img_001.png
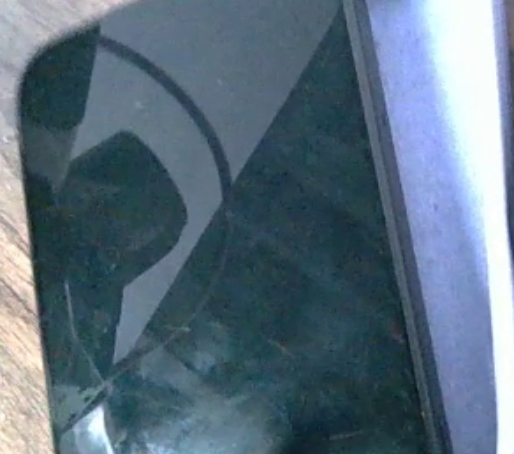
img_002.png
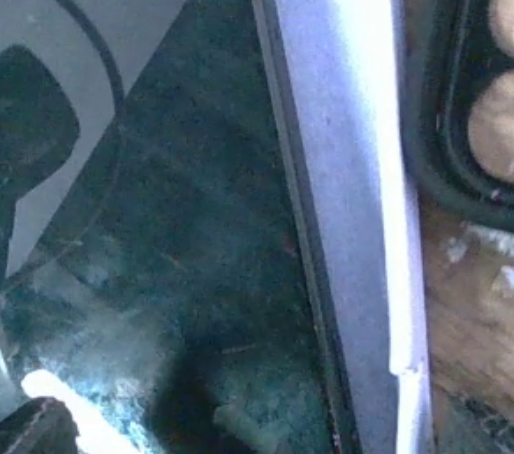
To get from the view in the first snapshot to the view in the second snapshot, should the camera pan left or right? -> right
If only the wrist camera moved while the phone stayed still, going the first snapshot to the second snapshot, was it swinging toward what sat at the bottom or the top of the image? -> the bottom
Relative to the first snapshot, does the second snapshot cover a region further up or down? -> down
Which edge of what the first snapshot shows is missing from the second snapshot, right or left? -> left
